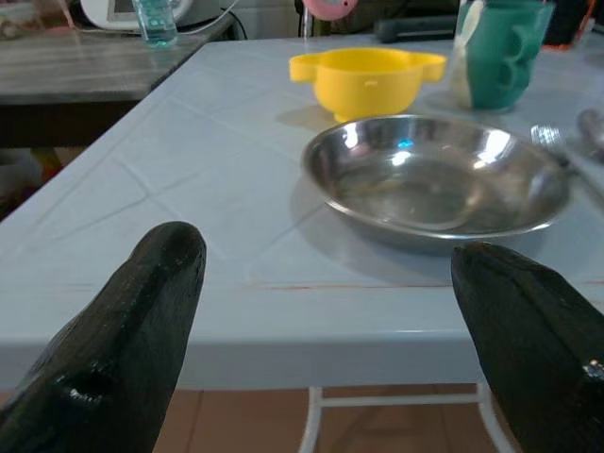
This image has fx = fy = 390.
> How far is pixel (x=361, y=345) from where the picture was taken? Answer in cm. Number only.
16.8
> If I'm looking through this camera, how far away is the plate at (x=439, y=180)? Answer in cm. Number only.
27.5
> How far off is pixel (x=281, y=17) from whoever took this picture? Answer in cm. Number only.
107.0
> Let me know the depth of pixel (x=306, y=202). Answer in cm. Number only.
26.1
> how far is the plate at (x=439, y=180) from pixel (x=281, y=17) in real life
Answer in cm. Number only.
98.0
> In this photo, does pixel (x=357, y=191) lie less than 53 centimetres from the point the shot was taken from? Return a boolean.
True
